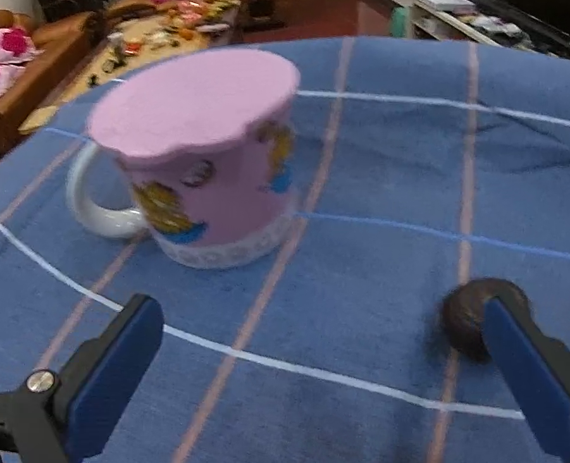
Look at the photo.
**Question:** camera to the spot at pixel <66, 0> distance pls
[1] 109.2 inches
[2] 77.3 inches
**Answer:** 1

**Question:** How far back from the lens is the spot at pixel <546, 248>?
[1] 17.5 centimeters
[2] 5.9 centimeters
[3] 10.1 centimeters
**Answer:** 1

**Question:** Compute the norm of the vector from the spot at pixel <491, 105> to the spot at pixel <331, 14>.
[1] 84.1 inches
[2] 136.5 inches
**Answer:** 2

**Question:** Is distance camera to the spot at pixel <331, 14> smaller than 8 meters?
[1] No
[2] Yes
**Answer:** 2

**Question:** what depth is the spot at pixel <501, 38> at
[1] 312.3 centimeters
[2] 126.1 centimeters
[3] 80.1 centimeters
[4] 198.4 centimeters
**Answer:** 2

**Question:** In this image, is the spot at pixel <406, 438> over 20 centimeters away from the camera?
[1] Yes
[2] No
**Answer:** 2

